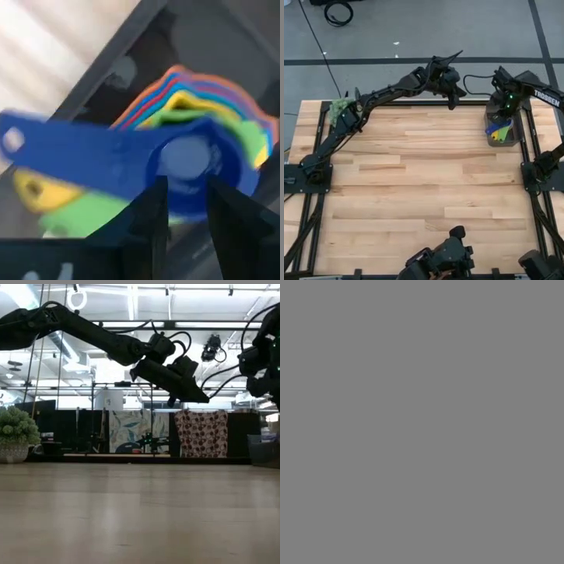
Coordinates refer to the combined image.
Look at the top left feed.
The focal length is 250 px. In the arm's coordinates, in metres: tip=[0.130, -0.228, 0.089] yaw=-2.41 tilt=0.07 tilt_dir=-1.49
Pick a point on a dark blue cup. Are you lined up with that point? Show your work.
Dark blue cup: at (152, 159)
Spot straight below the gripper: (183, 164)
Offset right in the picture ≈ -0.016 m
Offset up in the picture ≈ 0.003 m
Picture right, in the arm's axes = (cos(yaw), sin(yaw)) = (cos(-2.41), sin(-2.41)) = (-0.744, -0.668)
Picture up, in the arm's axes = (-sin(yaw), cos(yaw)) = (0.668, -0.744)
Move = offset right · picture right + offset up · picture up = -0.016 · (-0.744, -0.668) + 0.003 · (0.668, -0.744) = (0.014, 0.008) m
Goal = tip + move = (0.130, -0.228) + (0.014, 0.008) = (0.144, -0.220) m
Length of the move = √(0.014² + 0.008²) = 0.016 m
Lined up (within 0.02 m)? 0.016 < 0.02, so yes
